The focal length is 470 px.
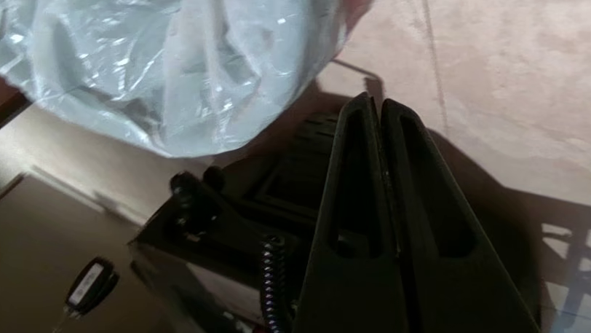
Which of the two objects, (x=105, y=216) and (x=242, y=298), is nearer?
(x=242, y=298)

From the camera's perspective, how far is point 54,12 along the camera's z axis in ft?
0.779

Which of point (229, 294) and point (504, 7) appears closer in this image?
point (504, 7)

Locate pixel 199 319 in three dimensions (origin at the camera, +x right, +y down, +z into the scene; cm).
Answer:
(-11.4, 18.5, 60.7)

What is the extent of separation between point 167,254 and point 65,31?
0.275m

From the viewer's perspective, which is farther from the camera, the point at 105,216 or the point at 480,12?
the point at 105,216

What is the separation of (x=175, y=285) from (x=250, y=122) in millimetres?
398

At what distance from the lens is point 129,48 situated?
0.776 feet

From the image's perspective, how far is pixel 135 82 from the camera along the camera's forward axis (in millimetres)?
236

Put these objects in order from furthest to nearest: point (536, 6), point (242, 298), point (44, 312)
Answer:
point (44, 312)
point (242, 298)
point (536, 6)

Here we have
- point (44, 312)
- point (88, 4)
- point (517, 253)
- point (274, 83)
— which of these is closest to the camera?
point (274, 83)

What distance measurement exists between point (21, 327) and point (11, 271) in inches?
5.44

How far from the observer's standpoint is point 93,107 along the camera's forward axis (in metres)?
0.240

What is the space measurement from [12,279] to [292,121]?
0.929 metres

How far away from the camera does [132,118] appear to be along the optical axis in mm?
237

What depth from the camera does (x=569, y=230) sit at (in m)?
0.536

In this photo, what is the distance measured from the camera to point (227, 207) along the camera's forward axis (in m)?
0.480

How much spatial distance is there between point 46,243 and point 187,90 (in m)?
1.200

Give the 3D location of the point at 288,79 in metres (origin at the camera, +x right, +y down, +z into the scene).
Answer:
(-0.002, -0.031, 0.167)

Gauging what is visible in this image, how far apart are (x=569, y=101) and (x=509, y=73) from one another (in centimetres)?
6.1

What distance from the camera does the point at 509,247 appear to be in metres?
0.555

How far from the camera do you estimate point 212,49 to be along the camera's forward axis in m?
0.196

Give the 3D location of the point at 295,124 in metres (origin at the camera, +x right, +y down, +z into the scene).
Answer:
(0.001, -0.054, 0.605)
